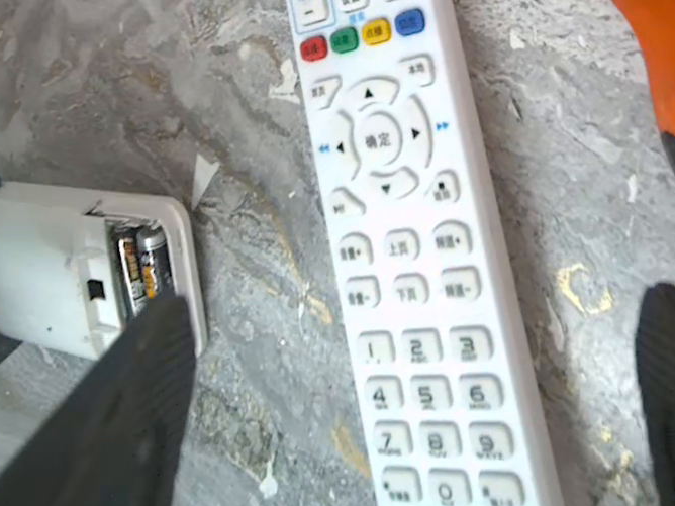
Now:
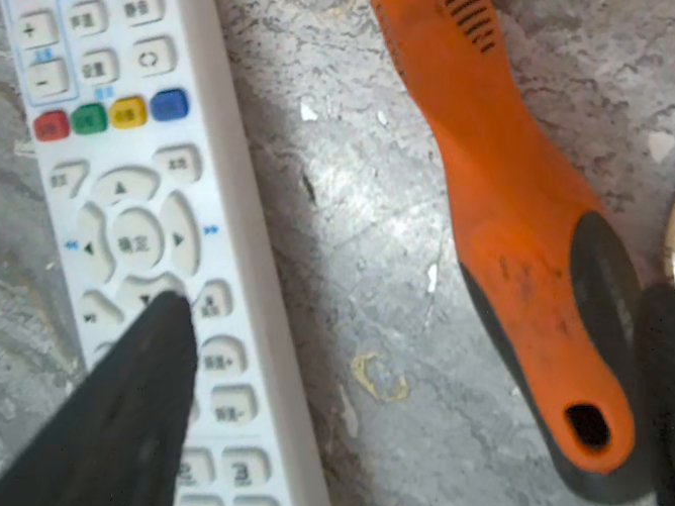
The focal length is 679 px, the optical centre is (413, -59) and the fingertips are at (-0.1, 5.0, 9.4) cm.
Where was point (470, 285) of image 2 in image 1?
[673, 154]
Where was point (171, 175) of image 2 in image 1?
[410, 79]
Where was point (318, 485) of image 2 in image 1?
[532, 381]
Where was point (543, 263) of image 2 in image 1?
out of view
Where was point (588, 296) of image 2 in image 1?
out of view
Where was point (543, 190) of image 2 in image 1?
out of view
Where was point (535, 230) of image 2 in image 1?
out of view
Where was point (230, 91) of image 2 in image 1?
[454, 22]
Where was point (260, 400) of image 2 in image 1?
[483, 280]
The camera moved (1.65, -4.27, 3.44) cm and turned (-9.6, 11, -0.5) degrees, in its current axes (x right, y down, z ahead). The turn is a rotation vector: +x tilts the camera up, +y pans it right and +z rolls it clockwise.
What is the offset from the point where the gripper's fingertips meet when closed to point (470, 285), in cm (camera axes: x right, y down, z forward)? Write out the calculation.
Same point in image 1: (673, 154)
Lens distortion: small
Without the rotation = (673, 154) rotated by (9.6, -11, 0.5) degrees = (524, 28)
Shift in y = 28 - 285 = -257 px
Pixels from centre = 28 - (-59) = 87 px
Depth = (focal length * move down - pixels from centre * move ahead) / shift = (679 * (-4.27) - 87 * 3.44) / (-257) = (-2899.33 - 299.28) / (-257) = -3198.61 / (-257) = 12.4 cm
Right of the camera ~ 1.1 cm
Down from the camera ~ 6.0 cm
Offset = (right, down, depth) - fingertips = (1.1, 6.0, 12.4) - (-0.1, 5.0, 9.4) = (1.2, 1.0, 3.0) cm
Between the fingers? no
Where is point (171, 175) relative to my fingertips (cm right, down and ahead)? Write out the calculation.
Same point in image 1: (410, 79)
Lens distortion: small
Without the rotation = (410, 79) rotated by (9.6, -11, 0.5) degrees = (278, -36)
Shift in y = -36 - 175 = -211 px
Pixels from centre = -36 - (-59) = 23 px
Depth = (focal length * move down - pixels from centre * move ahead) / shift = (679 * (-4.27) - 23 * 3.44) / (-211) = (-2899.33 - 79.12) / (-211) = -2978.45 / (-211) = 14.1 cm
Right of the camera ~ -5.0 cm
Down from the camera ~ 4.6 cm
Offset = (right, down, depth) - fingertips = (-5.0, 4.6, 14.1) - (-0.1, 5.0, 9.4) = (-4.9, -0.4, 4.7) cm
Between the fingers? no
